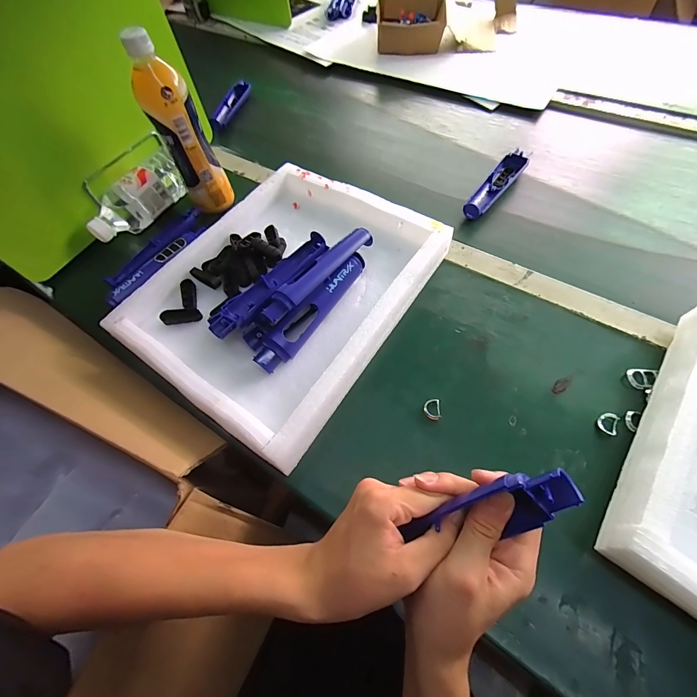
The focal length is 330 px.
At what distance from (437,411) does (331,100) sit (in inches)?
28.11

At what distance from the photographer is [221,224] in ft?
1.52

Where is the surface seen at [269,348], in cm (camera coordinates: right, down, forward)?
(-8.8, 0.0, 36.8)

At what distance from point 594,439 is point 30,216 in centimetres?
83.1

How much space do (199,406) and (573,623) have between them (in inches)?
14.94

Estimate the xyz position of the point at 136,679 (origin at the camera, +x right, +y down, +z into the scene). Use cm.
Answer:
(-17.9, 27.9, 28.1)

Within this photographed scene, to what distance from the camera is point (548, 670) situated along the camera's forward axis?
0.25 metres

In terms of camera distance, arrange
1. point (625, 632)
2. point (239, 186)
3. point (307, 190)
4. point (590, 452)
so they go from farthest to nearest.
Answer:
point (239, 186)
point (307, 190)
point (590, 452)
point (625, 632)

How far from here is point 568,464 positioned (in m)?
0.32

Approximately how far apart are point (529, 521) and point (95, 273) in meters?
0.63

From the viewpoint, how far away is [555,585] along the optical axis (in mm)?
279

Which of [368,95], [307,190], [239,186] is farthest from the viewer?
[368,95]

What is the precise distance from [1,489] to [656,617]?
67.6cm

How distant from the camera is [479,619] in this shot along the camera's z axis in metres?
0.20

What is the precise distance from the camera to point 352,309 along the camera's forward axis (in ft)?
1.35

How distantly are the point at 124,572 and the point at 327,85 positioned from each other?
35.51 inches

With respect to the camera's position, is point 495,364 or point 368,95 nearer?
point 495,364

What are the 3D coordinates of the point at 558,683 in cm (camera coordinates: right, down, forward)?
(15.7, 25.0, 24.9)

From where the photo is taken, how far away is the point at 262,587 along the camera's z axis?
22.5 cm

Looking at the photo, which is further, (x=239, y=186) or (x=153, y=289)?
(x=239, y=186)

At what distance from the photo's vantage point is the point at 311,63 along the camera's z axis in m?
0.76

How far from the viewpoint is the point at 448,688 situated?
21.3 cm

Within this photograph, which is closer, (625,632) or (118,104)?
(625,632)
